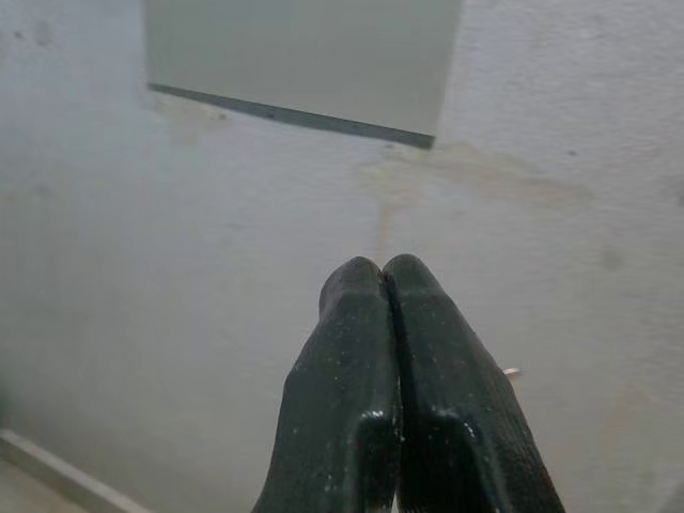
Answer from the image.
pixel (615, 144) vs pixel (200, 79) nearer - Pixel (615, 144).
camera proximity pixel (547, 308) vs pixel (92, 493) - Pixel (547, 308).
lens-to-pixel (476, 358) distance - 65 mm.
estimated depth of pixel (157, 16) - 391 mm.
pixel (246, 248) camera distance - 451 mm.
